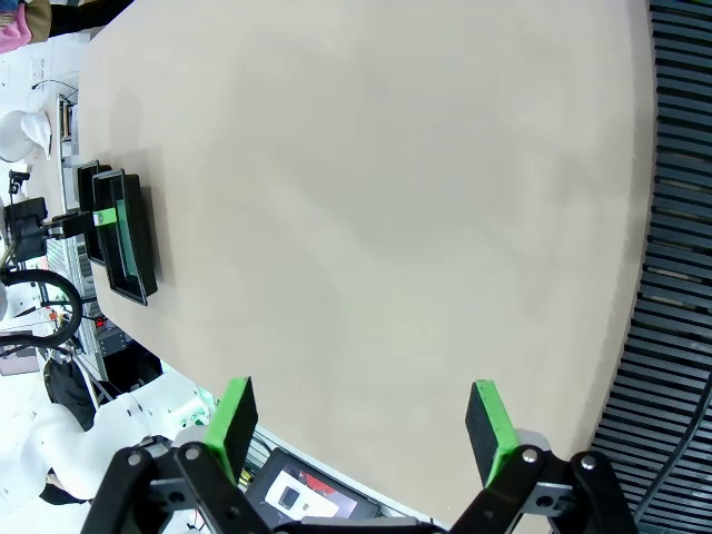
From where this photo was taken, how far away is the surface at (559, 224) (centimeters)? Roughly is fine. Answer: 22 centimeters.
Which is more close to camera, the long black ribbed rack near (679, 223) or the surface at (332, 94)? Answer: The long black ribbed rack near (679, 223).
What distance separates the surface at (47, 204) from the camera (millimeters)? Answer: 1495 millimeters.
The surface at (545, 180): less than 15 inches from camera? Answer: Yes.
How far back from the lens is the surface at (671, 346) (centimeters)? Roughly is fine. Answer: 17 centimeters.
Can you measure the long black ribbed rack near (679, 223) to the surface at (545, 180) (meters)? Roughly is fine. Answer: 0.09 meters.
